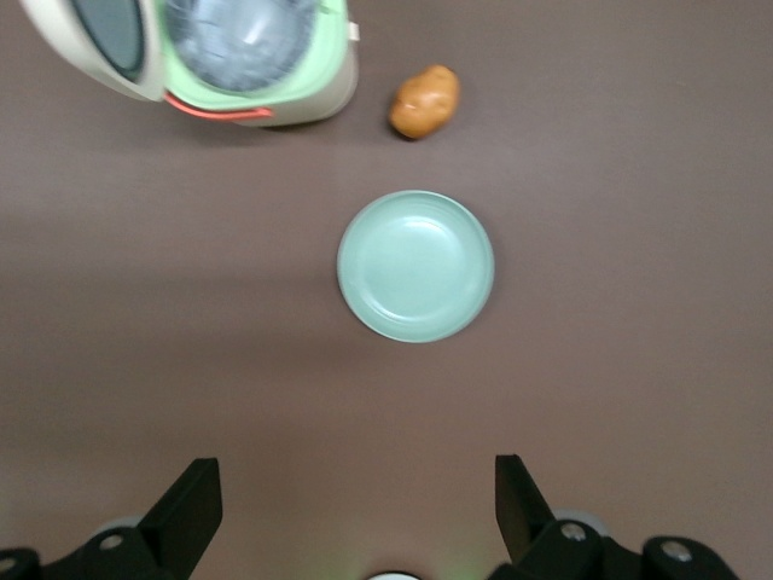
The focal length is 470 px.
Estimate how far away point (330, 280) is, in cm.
64.4
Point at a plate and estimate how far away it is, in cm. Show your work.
Position in the image: (416, 266)
Endpoints: (336, 266), (494, 266)
Apparent size = 494 - 336 = 158 px
Real size ≈ 21.1 cm
Distance = focal length · real size / apparent size = 470 · 21.1 / 158 = 62.8 cm
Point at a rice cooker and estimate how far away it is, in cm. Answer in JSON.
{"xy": [260, 67], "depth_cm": 43.1}
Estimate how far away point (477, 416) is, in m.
0.670
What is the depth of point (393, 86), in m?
0.593
